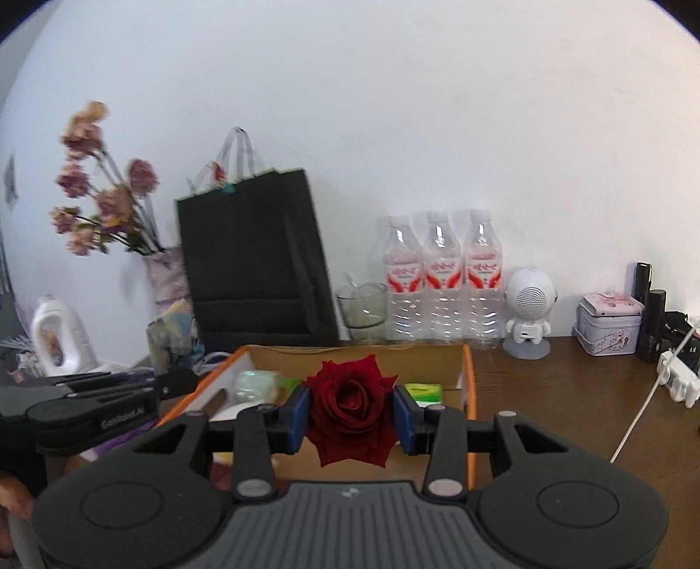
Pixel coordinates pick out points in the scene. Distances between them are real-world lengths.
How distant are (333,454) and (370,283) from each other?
0.469m

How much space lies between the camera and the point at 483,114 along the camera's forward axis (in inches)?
15.92

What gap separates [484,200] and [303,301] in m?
0.328

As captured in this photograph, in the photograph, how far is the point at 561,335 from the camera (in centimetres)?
49.6

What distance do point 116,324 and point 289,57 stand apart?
101.1 centimetres

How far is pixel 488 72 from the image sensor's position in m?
0.370

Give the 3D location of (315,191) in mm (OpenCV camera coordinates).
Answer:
(-64, -220, 542)

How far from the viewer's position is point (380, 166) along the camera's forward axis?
49.2 centimetres

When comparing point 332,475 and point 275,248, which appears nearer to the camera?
point 332,475

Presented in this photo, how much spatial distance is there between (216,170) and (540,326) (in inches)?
24.36

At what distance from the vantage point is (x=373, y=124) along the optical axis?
18.30 inches

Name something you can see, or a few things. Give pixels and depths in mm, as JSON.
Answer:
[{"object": "brown tabletop", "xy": [569, 394], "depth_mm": 354}]

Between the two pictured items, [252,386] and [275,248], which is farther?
[275,248]

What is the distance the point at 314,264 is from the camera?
544 millimetres

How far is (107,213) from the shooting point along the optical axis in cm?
45.2

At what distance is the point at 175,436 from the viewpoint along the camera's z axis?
78 mm

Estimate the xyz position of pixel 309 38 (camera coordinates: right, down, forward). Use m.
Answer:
(-0.077, -0.500, 0.423)

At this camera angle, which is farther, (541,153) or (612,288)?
(612,288)
